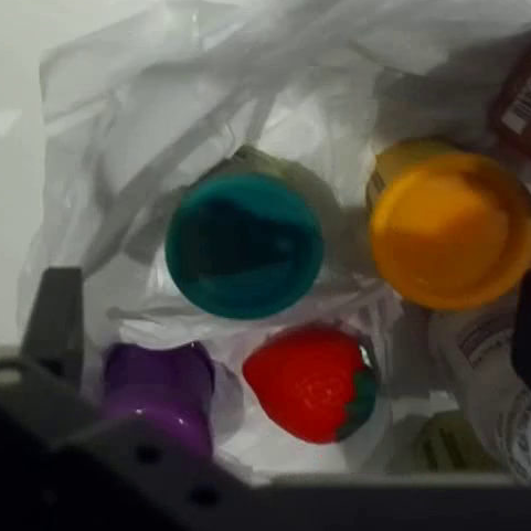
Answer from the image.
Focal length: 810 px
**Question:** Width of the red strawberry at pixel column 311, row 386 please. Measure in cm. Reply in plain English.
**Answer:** Side to side, the width of the red strawberry at pixel column 311, row 386 is about 4.5 centimeters.

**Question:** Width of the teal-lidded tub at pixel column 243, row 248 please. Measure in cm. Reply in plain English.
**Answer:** Side to side, the width of the teal-lidded tub at pixel column 243, row 248 is about 5.1 centimeters.

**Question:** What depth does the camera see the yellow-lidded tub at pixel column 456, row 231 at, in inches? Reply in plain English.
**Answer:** The estimated depth of the yellow-lidded tub at pixel column 456, row 231 from the camera is 9.9 inches.

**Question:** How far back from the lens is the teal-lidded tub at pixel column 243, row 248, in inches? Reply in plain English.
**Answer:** Looking through the camera, the teal-lidded tub at pixel column 243, row 248 is about 10.3 inches away.

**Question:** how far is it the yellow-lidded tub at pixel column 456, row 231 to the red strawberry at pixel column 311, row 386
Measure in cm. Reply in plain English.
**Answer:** In the real scene, the yellow-lidded tub at pixel column 456, row 231 and the red strawberry at pixel column 311, row 386 are separated by 7.9 centimeters, point to point.

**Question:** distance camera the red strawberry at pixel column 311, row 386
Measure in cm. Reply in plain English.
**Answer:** Looking through the camera, the red strawberry at pixel column 311, row 386 is about 28.9 centimeters away.

